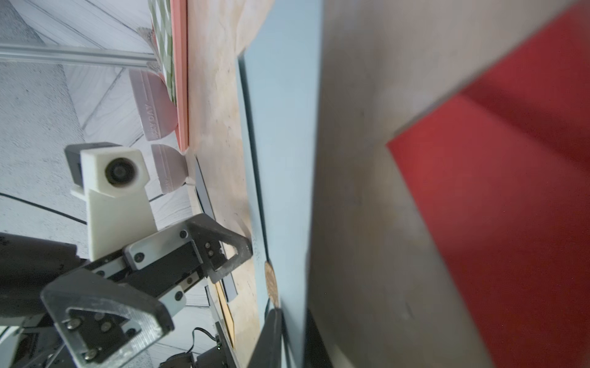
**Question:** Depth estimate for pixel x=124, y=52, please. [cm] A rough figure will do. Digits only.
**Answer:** 57

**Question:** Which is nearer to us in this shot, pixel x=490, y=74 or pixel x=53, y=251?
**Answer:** pixel x=490, y=74

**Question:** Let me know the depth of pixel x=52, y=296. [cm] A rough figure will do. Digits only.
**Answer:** 11

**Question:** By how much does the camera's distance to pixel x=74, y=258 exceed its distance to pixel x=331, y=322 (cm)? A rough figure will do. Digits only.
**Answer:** 9

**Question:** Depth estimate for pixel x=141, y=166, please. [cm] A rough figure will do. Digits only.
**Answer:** 16

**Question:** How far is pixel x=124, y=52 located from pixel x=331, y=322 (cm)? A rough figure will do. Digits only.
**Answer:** 80

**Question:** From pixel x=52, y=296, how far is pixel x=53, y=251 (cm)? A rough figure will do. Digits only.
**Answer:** 9

